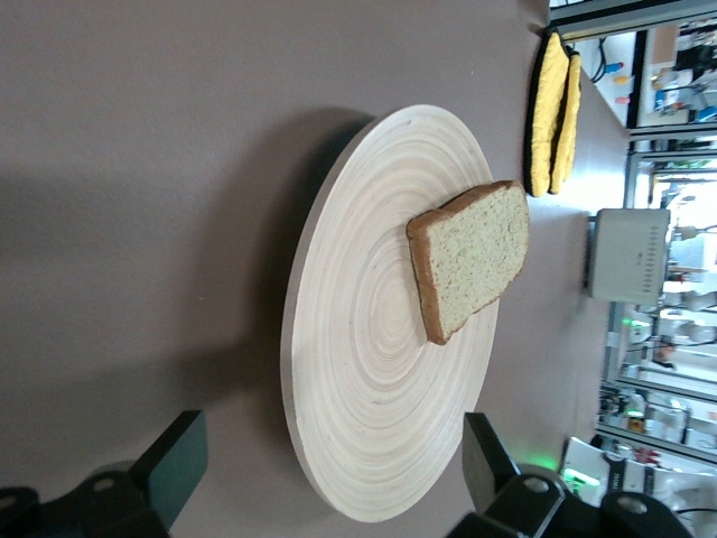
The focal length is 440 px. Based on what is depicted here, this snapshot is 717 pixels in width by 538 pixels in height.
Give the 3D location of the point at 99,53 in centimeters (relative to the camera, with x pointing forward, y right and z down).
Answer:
(17.0, -10.4, -8.7)

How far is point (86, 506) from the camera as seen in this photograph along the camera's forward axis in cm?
9.9

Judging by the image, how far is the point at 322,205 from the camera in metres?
0.223

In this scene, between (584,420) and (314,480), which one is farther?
(584,420)

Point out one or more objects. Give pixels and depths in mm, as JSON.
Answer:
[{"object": "plate", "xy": [370, 369], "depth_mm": 327}]

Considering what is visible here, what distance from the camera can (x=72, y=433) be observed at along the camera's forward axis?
17.6 centimetres

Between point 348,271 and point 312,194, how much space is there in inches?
2.17

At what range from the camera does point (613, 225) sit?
1129 mm

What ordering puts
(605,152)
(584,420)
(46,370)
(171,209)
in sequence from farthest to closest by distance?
1. (584,420)
2. (605,152)
3. (171,209)
4. (46,370)

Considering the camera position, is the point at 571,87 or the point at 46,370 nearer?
the point at 46,370

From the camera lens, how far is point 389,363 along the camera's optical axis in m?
0.349

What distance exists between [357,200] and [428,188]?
0.324ft

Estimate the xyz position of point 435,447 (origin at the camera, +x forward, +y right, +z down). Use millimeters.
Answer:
(384, 65, 154)

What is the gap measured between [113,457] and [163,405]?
0.095 feet

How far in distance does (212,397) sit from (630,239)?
117.5cm

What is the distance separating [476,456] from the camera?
12.9cm

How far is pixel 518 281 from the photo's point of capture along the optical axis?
2.184 feet

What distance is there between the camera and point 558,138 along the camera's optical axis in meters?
0.685
